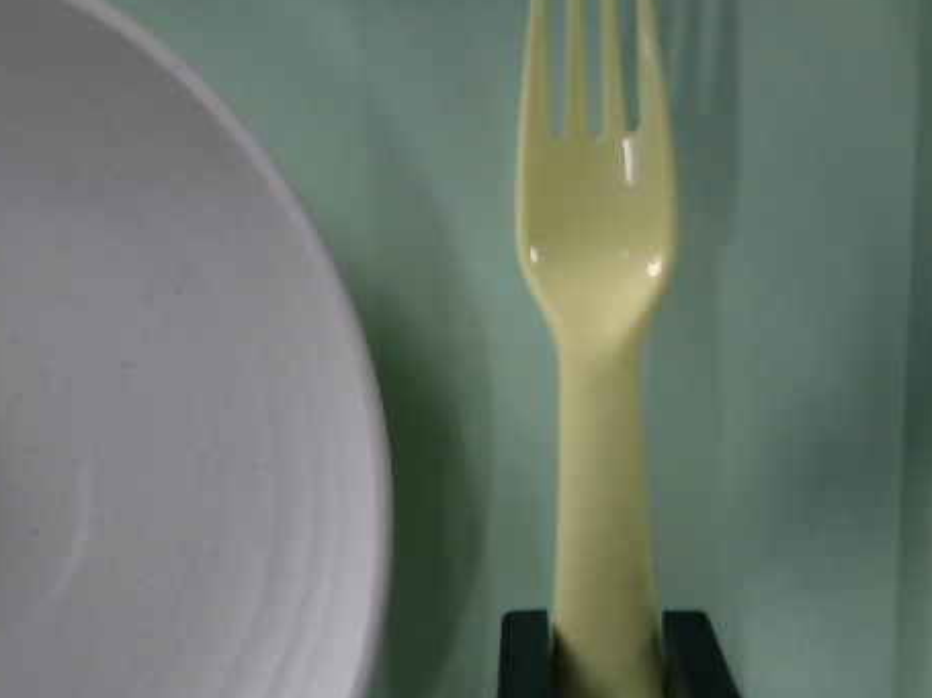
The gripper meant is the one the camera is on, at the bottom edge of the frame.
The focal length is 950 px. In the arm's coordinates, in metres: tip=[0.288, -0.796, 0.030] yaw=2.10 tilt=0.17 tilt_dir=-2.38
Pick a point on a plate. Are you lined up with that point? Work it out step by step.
Plate: at (132, 434)
Where the gripper would land: (605, 673)
Error right in the image: about -0.089 m
Error up in the image: about 0.040 m
Image right, in the arm's axes = (cos(yaw), sin(yaw)) = (cos(2.10), sin(2.10)) = (-0.505, 0.863)
Image up, in the arm's axes = (-sin(yaw), cos(yaw)) = (-0.863, -0.505)
Move = error right * image right + error up * image up = -0.089 * (-0.505, 0.863) + 0.040 * (-0.863, -0.505) = (0.010, -0.097) m
Target = tip + move = (0.288, -0.796) + (0.010, -0.097) = (0.298, -0.893) m
Distance to move = sqrt(0.010^2 + (-0.097)^2) = 0.098 m
Lined up (within 0.02 m)? 0.098 >= 0.02, so no
